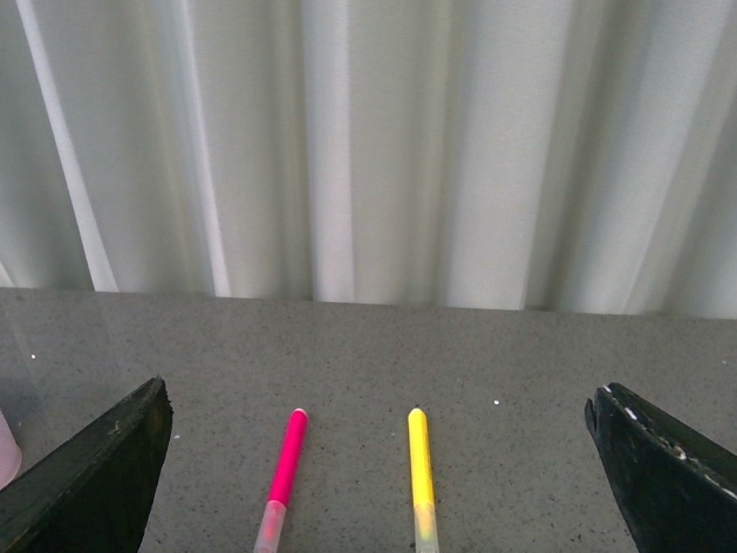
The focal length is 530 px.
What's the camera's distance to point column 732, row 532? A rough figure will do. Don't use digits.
Seven centimetres.
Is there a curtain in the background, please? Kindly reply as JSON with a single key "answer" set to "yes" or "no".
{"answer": "yes"}
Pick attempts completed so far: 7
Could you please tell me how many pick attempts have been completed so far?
7 pick attempts
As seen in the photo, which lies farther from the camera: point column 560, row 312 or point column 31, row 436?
Point column 560, row 312.
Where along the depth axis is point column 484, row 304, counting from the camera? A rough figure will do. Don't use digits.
Sixty-six centimetres.
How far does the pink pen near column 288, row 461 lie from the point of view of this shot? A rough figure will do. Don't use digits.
Forty-one centimetres.
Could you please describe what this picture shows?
Two slim, pen-like sticks, one pink and one yellow, lie on a speckled dark grey surface in front of a pale curtain, with dark gripper fingers at either side.
